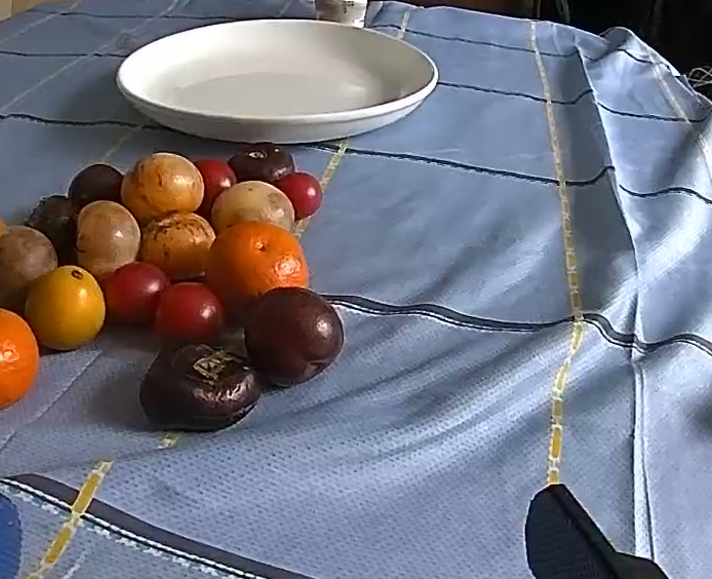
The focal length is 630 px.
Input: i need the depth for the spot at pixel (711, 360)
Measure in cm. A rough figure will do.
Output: 29 cm
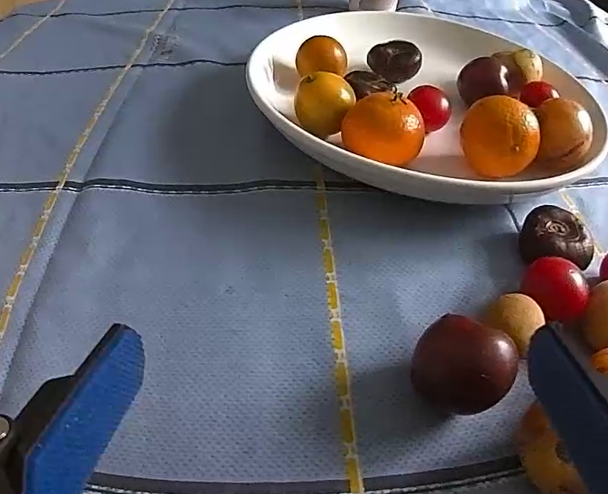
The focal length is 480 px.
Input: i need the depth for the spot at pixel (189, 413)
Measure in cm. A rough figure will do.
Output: 17 cm
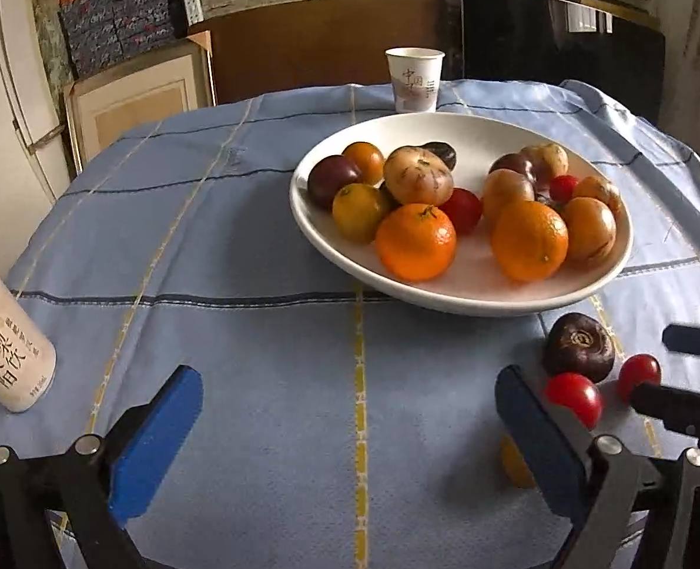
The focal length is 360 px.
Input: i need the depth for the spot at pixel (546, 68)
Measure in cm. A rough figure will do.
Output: 98 cm
